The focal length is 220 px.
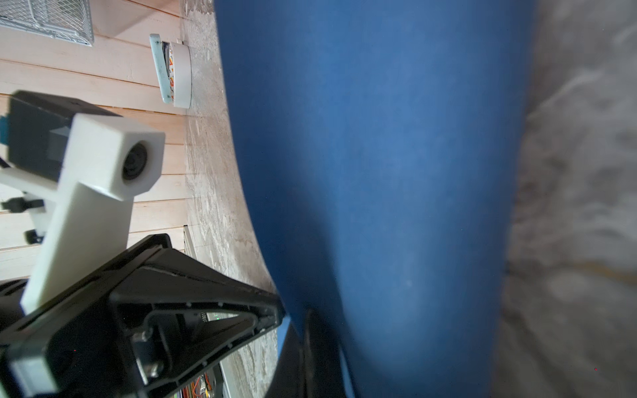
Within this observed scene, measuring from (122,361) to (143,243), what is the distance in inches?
2.38

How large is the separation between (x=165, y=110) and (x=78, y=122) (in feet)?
1.630

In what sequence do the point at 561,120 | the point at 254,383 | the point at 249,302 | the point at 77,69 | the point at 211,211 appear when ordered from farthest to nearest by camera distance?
the point at 77,69, the point at 211,211, the point at 254,383, the point at 249,302, the point at 561,120

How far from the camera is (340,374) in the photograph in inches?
2.46

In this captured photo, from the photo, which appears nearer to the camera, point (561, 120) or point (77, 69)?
point (561, 120)

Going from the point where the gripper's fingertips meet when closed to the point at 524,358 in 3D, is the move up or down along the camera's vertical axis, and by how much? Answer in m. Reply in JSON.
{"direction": "up", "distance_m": 0.019}

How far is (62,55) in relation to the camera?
0.391 meters

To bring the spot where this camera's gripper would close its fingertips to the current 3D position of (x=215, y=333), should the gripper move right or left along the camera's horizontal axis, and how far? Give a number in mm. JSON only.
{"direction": "left", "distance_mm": 50}

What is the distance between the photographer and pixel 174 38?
460 mm

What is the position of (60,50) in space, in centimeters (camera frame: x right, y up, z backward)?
(-43.2, 23.9, -38.8)

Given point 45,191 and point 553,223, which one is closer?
point 553,223

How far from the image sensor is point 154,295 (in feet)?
0.327

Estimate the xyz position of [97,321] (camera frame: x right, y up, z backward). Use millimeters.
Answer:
(-87, -48, -92)

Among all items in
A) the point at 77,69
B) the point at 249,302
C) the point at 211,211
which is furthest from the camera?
the point at 77,69

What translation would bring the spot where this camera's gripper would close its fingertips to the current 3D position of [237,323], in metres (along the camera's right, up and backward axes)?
(-0.038, -0.013, -0.024)

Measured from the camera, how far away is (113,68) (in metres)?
0.430

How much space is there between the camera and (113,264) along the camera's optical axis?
0.116 meters

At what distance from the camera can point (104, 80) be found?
1.406ft

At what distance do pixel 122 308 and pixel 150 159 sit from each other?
63 millimetres

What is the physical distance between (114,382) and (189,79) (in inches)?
13.97

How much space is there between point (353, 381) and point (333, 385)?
0.072ft

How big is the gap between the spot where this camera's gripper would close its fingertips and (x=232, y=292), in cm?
4.3

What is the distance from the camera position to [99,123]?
0.086 meters

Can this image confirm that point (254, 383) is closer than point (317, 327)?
No

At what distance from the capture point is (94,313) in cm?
9.0

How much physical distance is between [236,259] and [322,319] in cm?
14.0

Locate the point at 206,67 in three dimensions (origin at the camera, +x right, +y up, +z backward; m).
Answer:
(-0.113, 0.135, -0.250)
